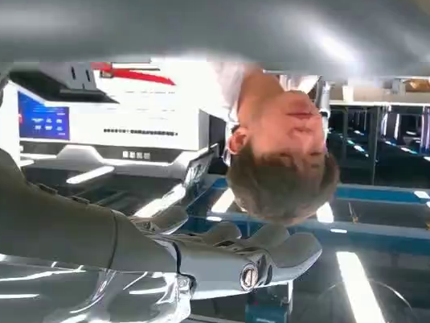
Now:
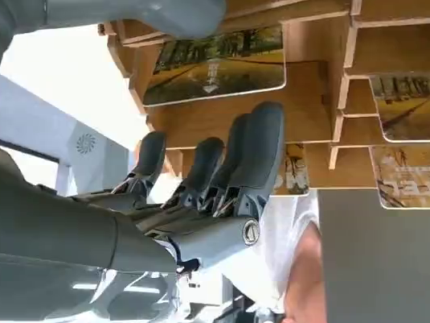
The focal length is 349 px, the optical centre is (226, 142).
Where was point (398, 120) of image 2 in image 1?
out of view
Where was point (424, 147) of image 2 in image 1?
out of view
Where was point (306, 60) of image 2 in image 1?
out of view
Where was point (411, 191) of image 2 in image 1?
out of view
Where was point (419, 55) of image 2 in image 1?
out of view
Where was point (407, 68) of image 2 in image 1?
out of view
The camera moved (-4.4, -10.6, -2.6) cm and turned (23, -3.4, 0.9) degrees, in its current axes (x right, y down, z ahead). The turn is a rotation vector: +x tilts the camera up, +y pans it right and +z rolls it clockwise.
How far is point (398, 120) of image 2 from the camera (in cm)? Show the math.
In image 1: out of view, so can't triangulate
Depth ~ 14.0 cm
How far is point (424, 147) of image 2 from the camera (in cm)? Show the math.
In image 1: out of view, so can't triangulate
Depth ~ 18.9 cm
